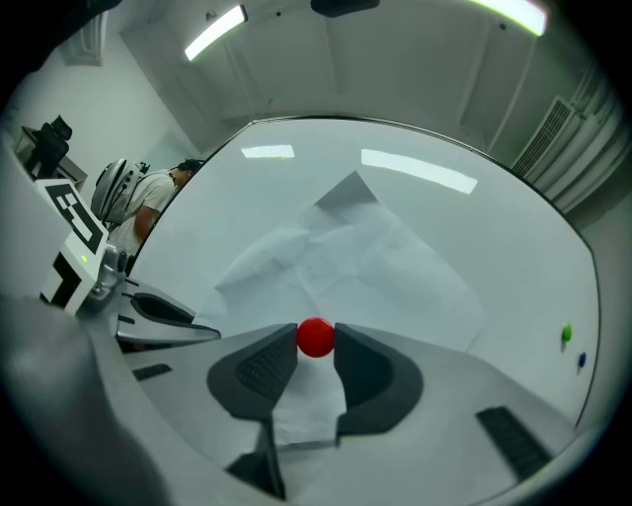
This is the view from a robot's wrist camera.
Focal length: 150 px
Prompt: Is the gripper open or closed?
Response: Nearly closed, around a red object

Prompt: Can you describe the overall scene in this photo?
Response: A gripper with dark fingers is in front of a large white board, with a round red object between its fingertips. A creased sheet of paper is against the board, and small green and blue objects are on its right side. A person in a white top is off to the left, and bright lights are on the ceiling.

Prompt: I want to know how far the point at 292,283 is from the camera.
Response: Looks like 14.0 cm.

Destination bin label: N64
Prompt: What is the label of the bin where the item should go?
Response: The item should go in the bin labelled N64.

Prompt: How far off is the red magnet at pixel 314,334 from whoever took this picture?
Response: About 10.9 cm from the camera.

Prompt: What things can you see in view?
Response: There is a gripper, a round red object, a creased sheet of paper, a white board, small green and blue objects, black-and-white markers, a person and ceiling lights.

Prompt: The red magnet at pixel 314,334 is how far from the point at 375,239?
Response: approx 10.4 cm

